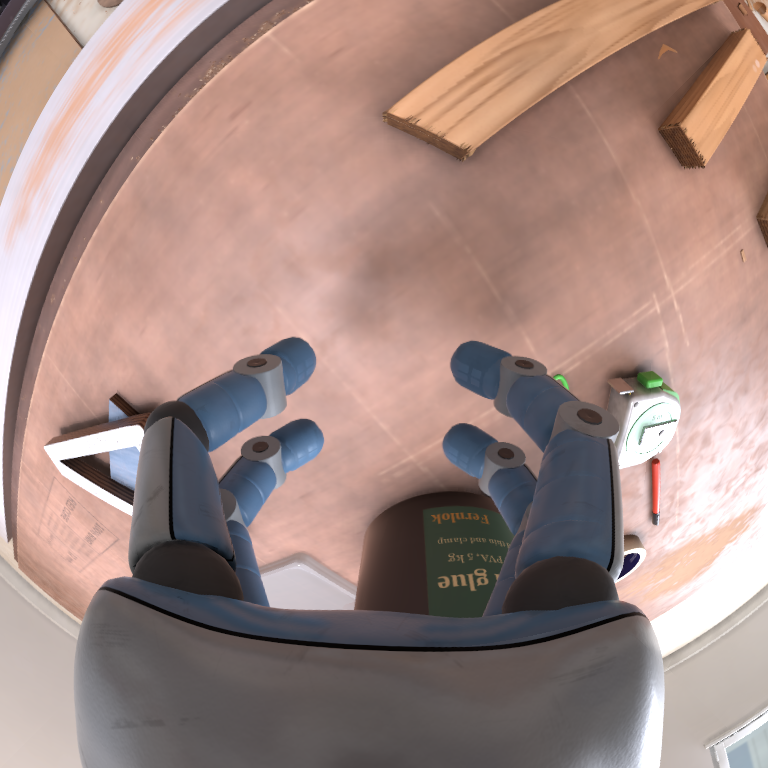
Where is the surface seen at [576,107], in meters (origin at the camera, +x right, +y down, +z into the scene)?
(0.122, -0.176, 0.140)

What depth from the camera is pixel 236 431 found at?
91mm

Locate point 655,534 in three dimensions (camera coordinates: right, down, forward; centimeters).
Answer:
(37.6, 20.8, 33.2)

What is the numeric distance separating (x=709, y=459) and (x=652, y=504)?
0.319 ft

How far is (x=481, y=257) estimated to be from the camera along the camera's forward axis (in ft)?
0.632

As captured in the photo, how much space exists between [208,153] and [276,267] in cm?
9.4

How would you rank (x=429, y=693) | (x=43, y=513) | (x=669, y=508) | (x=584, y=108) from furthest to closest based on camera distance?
(x=43, y=513) > (x=669, y=508) > (x=584, y=108) > (x=429, y=693)

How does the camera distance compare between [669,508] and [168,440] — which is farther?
[669,508]

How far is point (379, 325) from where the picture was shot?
8.47 inches

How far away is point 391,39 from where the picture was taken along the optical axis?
0.128m

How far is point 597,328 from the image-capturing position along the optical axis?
8.25 inches

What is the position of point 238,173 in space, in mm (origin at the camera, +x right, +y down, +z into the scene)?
(-90, -131, 169)

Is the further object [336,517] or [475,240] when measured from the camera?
[336,517]

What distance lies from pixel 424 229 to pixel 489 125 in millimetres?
74

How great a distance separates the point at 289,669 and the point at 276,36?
27.0 centimetres

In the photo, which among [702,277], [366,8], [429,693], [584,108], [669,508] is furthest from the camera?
[669,508]

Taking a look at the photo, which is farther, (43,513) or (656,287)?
(43,513)

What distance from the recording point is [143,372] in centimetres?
23.5

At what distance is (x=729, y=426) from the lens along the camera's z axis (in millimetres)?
249

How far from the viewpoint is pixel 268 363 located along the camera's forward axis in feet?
0.339

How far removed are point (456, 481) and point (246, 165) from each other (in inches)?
11.15

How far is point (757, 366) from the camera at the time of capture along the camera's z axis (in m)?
0.212

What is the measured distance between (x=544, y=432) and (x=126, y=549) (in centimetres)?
59.1
